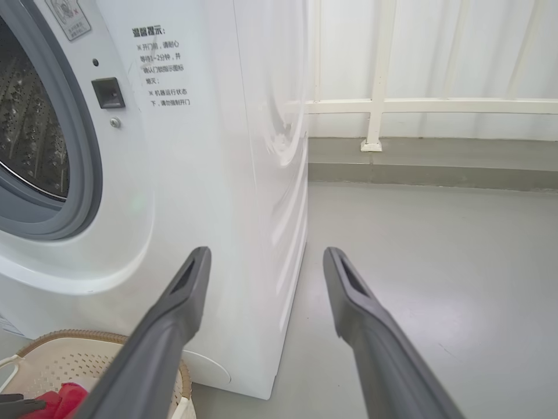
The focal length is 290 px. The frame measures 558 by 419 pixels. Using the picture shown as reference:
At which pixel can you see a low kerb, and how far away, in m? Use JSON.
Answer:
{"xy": [468, 171], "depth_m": 1.002}

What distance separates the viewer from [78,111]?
237 mm

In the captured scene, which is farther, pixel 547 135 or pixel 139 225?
pixel 547 135

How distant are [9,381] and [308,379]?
47.2 centimetres

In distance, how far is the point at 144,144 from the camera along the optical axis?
24.0 cm

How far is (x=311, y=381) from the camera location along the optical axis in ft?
1.583

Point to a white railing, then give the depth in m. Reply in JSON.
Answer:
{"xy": [468, 106], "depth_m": 1.038}

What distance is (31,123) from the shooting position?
568 millimetres

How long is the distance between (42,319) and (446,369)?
720 millimetres

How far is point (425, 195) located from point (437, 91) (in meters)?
0.420

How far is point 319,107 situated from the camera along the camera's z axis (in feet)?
3.755

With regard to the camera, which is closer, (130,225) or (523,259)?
(130,225)

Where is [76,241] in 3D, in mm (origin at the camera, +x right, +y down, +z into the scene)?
(-257, 40, 339)

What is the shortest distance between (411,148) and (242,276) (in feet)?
3.536

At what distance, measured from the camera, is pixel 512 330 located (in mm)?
553

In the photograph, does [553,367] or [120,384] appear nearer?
[120,384]

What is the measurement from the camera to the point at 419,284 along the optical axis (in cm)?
66.7

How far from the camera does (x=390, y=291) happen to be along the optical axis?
653 mm

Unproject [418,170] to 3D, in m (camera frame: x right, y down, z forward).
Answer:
(0.485, -0.133, 1.038)
